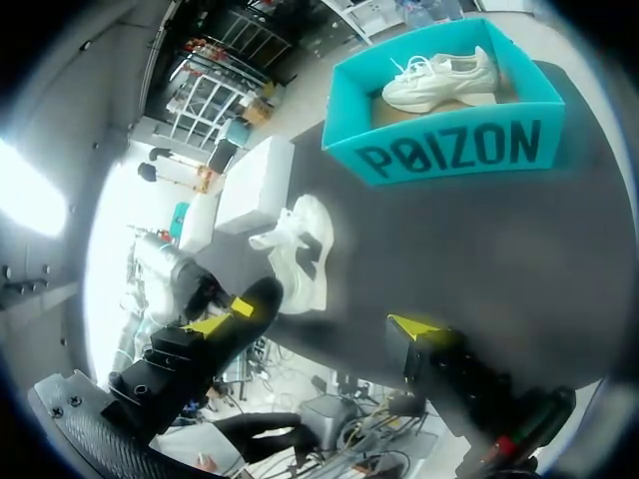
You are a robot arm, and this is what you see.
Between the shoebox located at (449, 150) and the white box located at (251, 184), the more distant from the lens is the white box.
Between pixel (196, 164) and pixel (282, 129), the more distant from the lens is pixel (196, 164).
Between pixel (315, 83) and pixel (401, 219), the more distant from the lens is pixel (315, 83).
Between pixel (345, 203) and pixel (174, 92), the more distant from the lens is pixel (174, 92).
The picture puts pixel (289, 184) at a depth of 672 mm.
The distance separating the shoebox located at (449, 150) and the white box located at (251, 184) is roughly 582 mm.
